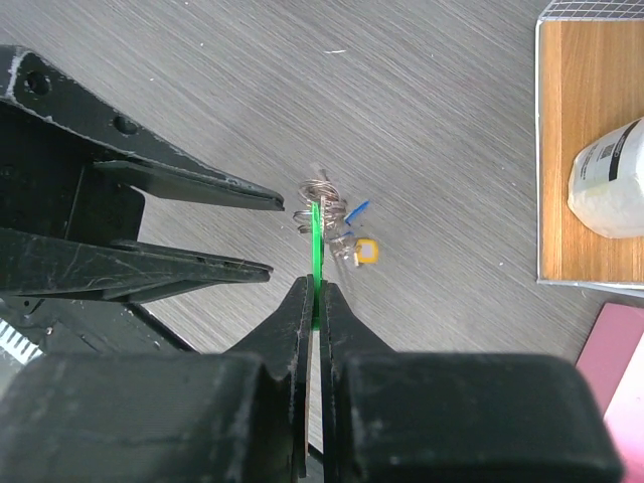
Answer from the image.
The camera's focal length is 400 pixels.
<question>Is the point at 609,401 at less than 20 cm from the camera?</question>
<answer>No.</answer>
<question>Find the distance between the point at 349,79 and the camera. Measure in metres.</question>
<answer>~0.455 m.</answer>
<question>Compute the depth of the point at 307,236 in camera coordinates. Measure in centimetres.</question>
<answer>~44.9 cm.</answer>
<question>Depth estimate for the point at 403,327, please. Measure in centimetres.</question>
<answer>~43.9 cm.</answer>
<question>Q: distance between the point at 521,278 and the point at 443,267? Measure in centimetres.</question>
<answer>~8.7 cm.</answer>
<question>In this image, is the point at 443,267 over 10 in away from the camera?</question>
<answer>Yes.</answer>
